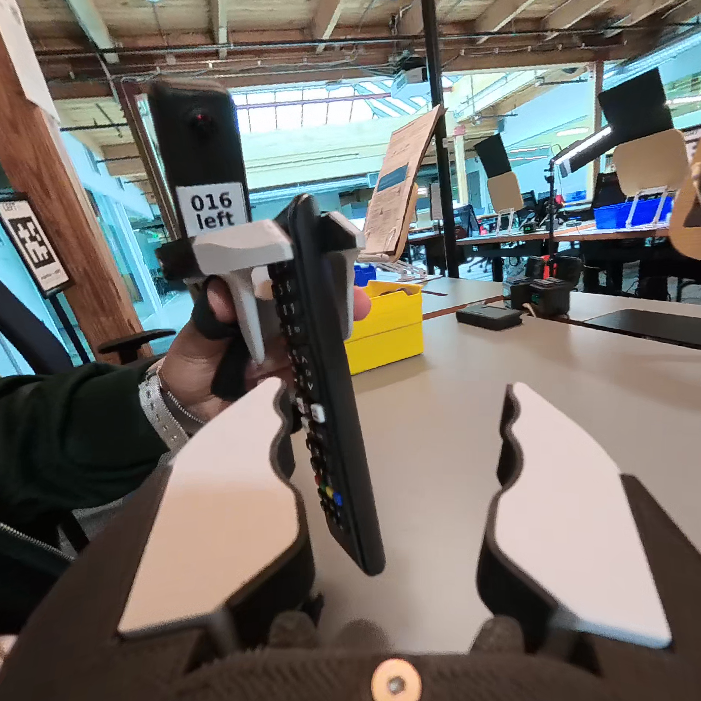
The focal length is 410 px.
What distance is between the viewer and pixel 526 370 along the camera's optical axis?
48.2 cm

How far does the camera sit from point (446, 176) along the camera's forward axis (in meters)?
1.685

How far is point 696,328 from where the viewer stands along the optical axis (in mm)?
494

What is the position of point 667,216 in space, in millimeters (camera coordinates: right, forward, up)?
(1600, 1967, 654)

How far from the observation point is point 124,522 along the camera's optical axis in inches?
3.08

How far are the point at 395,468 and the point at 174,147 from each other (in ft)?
0.867

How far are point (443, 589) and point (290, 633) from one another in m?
0.189

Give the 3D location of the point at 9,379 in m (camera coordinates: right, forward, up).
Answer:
(-0.258, 0.351, -0.028)

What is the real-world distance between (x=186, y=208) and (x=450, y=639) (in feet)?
0.927

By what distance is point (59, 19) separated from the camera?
16.132 feet

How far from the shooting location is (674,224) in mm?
363

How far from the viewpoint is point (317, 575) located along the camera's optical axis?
24.1 centimetres

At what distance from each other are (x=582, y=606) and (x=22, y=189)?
2045 millimetres

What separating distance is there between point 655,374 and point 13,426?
57.1 centimetres

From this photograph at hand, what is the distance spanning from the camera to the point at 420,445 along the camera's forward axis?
0.366 metres

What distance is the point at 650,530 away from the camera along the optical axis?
0.218 ft

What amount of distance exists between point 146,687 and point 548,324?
69.5 cm

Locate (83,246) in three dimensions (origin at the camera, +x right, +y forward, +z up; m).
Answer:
(-0.965, 1.729, 0.358)
